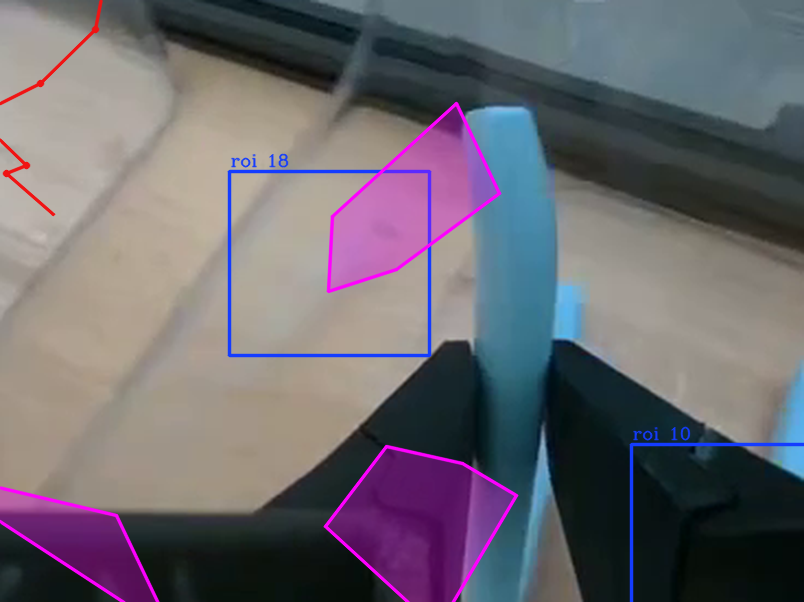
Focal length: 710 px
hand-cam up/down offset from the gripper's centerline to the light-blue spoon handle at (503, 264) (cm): up by 2.1
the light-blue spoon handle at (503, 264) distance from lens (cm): 9.1
